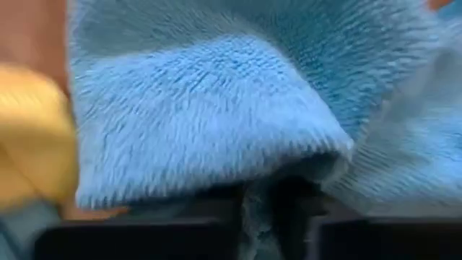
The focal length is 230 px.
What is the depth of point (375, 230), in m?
0.036
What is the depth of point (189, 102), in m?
0.075
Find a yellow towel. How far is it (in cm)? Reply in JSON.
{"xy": [37, 132], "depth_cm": 8.8}
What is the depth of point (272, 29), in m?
0.082
